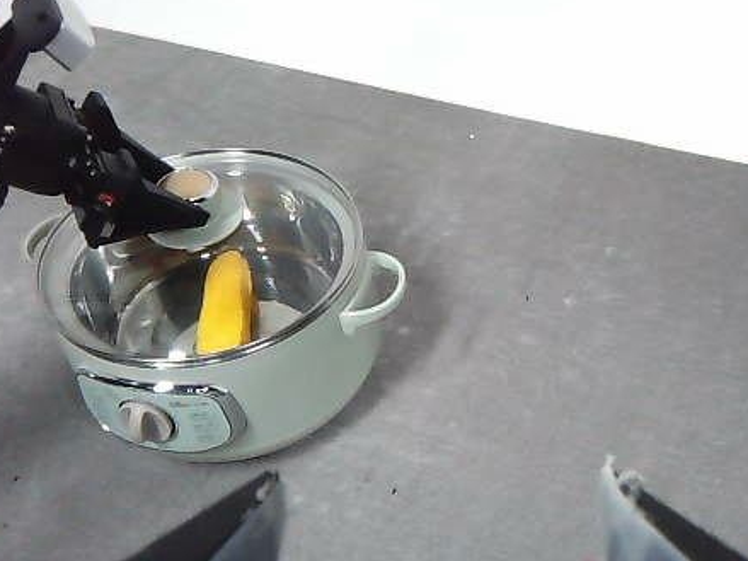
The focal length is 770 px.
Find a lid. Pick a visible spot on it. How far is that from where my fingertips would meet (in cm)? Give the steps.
Where the fingertips would meet: at (459, 526), depth ≈ 12.3 cm
Lid: at (123, 300), depth ≈ 62.4 cm
Forward = object depth − fingertip depth = 62.4 − 12.3 = 50.1 cm
Right of the fingertips ≈ -26.8 cm
Down from the fingertips ≈ -6.3 cm
Straight-line distance = √(forward² + right² + down²) = √(50.1² + (-26.8)² + (-6.3)²) = 57.2 cm
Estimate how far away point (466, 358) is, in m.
0.675
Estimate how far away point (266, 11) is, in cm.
94.9
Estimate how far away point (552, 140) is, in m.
0.881
